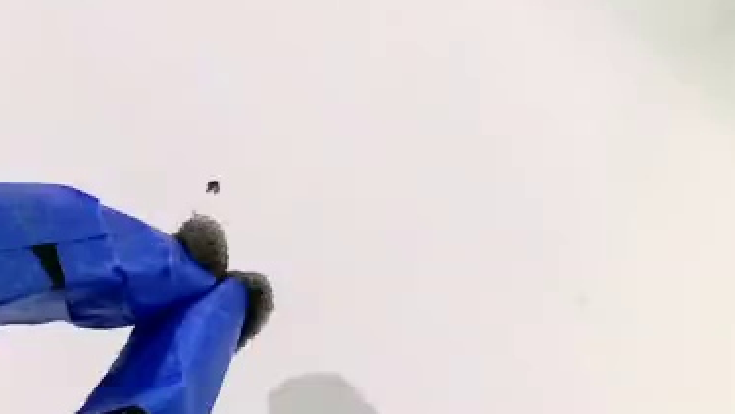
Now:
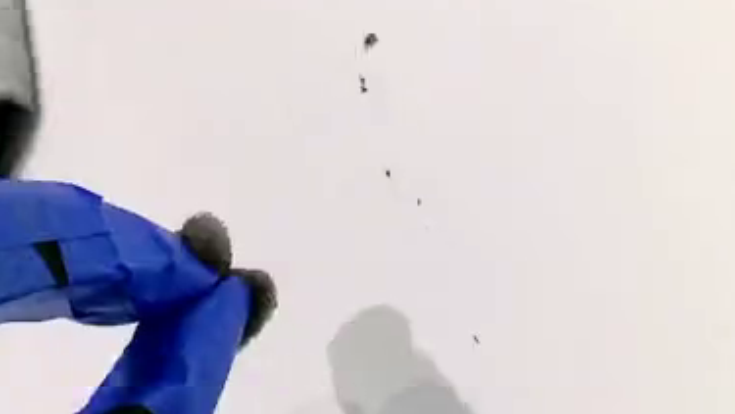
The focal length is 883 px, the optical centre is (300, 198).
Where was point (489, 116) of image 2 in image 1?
[296, 306]
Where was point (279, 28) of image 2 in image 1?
[155, 138]
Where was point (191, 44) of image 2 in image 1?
[71, 104]
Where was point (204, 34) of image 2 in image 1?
[87, 103]
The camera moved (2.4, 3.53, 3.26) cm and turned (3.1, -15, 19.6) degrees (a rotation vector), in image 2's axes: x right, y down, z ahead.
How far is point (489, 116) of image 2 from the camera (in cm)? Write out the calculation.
Match in image 1: (296, 306)
Lens distortion: small
Without the rotation = (296, 306) rotated by (-3.1, 15, -19.6) degrees = (576, 314)
Parallax in y = 314 - 116 = 198 px
Pixels from centre = 314 - 198 = 116 px
Depth = (focal length * move down - pixels from centre * move ahead) / parallax = (883 * 3.53 - 116 * 3.26) / 198 = (3116.99 - 378.16) / 198 = 2738.83 / 198 = 13.8 cm
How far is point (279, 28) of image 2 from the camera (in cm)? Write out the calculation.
Match in image 1: (155, 138)
Lens distortion: small
Without the rotation = (155, 138) rotated by (-3.1, 15, -19.6) degrees = (380, 198)
Parallax in y = 198 - 28 = 170 px
Pixels from centre = 198 - 198 = 0 px
Depth = (focal length * move down - pixels from centre * move ahead) / parallax = (883 * 3.53 - 0 * 3.26) / 170 = (3116.99 - 0) / 170 = 3116.99 / 170 = 18.3 cm
